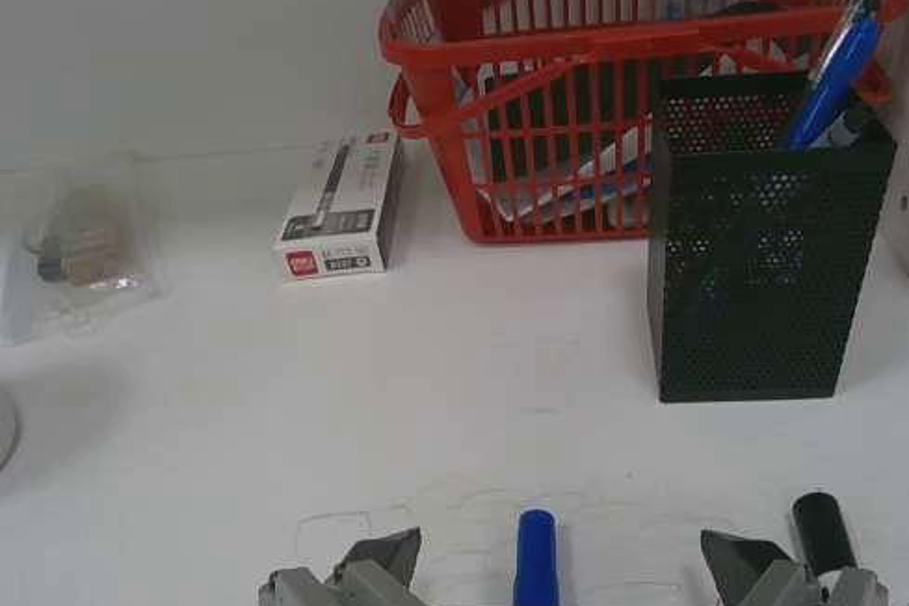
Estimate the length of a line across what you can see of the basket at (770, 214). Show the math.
Physical span ≈ 12.7 cm
Edge pixels: (763, 399), (777, 76)
Span in pixels = √((777 - 763)² + (399 - 76)²) = 323 px
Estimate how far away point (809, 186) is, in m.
0.23
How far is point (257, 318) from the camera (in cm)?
37.9
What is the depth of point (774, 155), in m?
0.23
